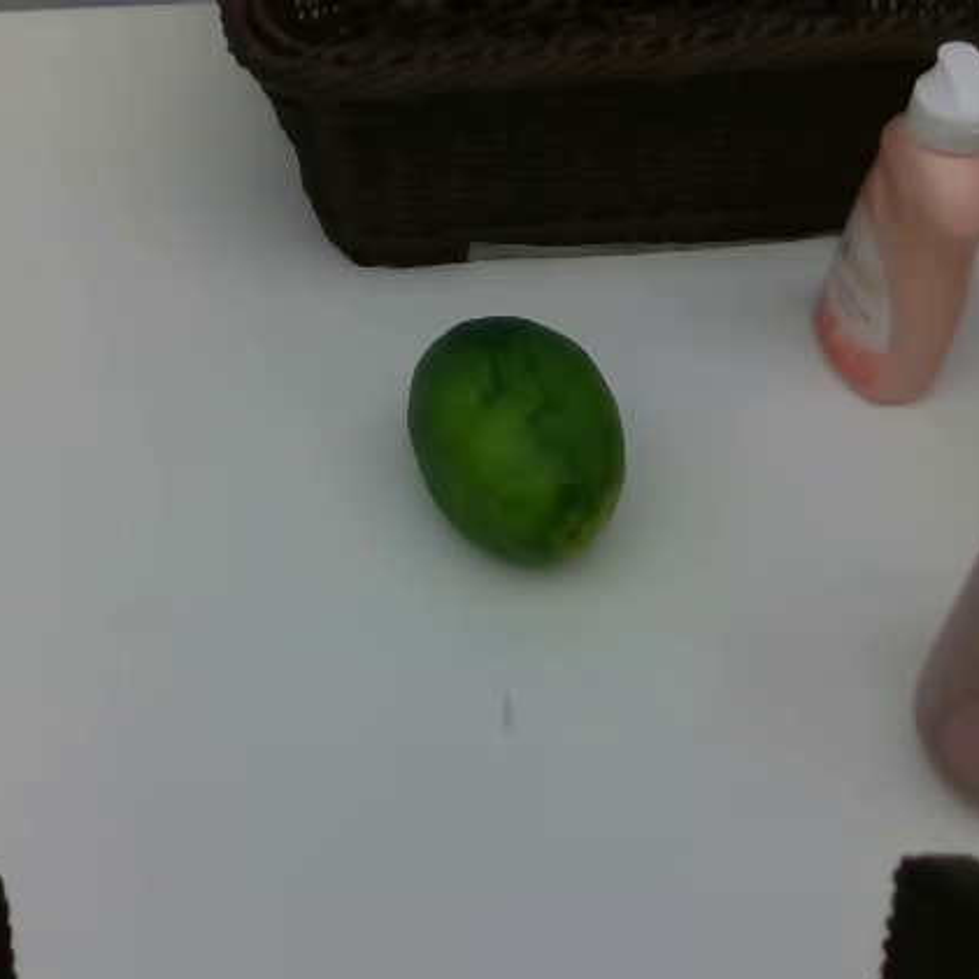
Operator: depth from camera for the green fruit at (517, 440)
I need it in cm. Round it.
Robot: 42 cm
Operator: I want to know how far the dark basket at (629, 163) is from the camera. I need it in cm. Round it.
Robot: 50 cm
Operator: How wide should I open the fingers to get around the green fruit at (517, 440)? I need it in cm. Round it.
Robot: 6 cm
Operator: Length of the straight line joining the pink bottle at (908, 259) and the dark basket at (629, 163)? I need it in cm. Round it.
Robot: 10 cm
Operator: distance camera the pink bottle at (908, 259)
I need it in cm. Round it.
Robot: 45 cm
